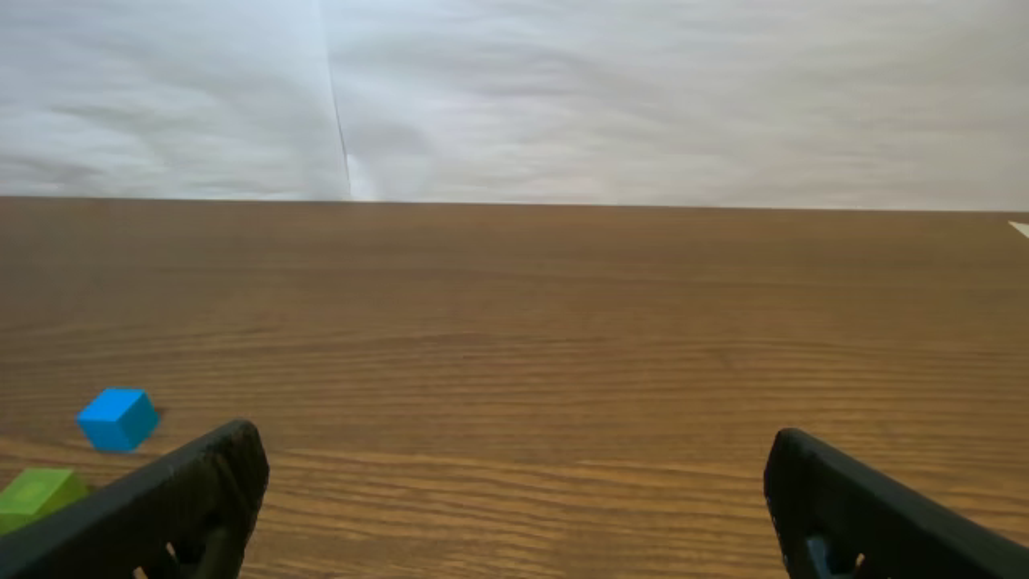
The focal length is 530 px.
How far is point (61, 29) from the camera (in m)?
0.565
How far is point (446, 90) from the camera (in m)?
0.569
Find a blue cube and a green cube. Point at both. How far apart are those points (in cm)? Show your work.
Blue cube: pixel (118, 420), depth ≈ 31.0 cm
Green cube: pixel (34, 494), depth ≈ 26.5 cm
Offset across the image ≈ 2.8 cm
Depth offset = 31.0 - 26.5 = 4.5 cm
Straight-line distance = √(offset across the image² + depth offset²) = √(2.8² + 4.5²) = 5.3 cm
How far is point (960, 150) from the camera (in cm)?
57.1
